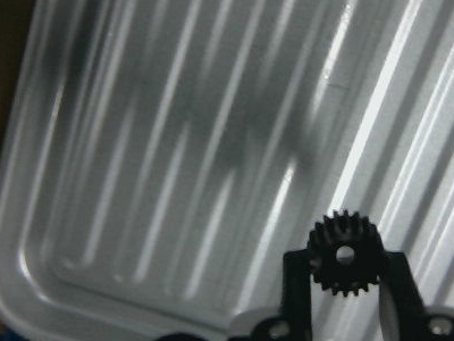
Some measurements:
(1) What does the small black bearing gear measure across? Tell me briefly.
Solution: Somewhere near 2.1 centimetres.
(2) Give the depth of the small black bearing gear relative to the camera. Tell me briefly.
Solution: The camera is 15.0 centimetres from the small black bearing gear.
